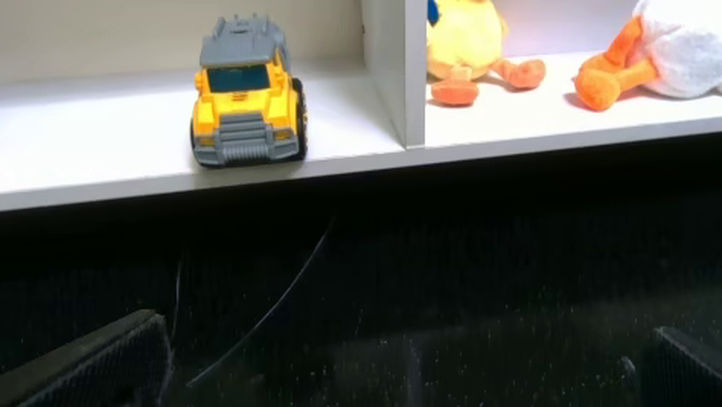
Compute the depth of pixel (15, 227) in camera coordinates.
42.1 cm
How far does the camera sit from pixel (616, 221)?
38.4 cm
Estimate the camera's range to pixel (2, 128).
35.5 cm
